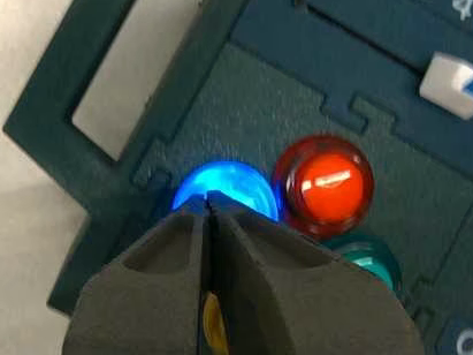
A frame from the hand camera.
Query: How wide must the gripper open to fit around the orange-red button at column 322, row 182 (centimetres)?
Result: My estimate is 3.0 centimetres.
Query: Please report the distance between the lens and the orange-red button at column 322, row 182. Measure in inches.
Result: 6.0 inches.
